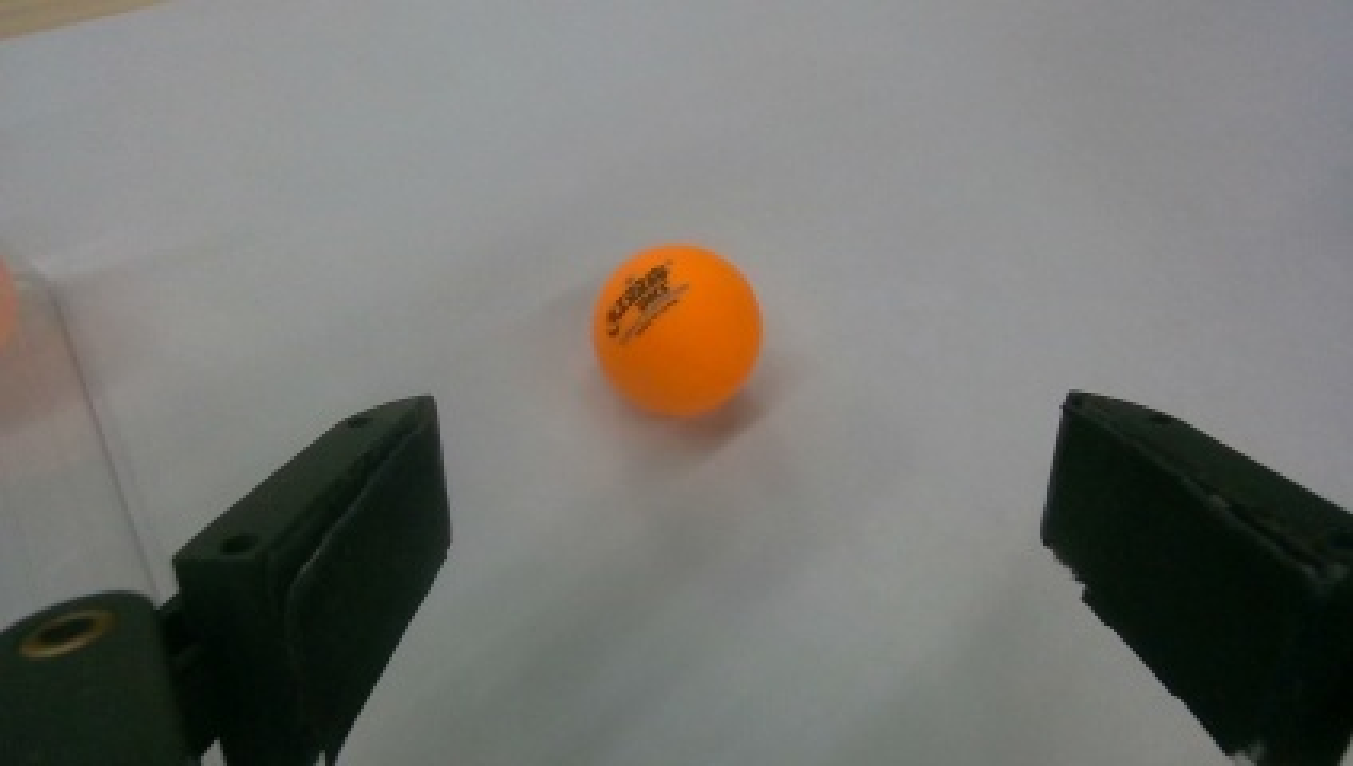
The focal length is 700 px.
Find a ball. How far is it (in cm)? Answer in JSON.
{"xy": [678, 311], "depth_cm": 14.8}
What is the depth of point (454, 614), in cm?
14.7
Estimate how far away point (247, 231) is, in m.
0.20
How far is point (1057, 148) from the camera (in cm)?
25.0
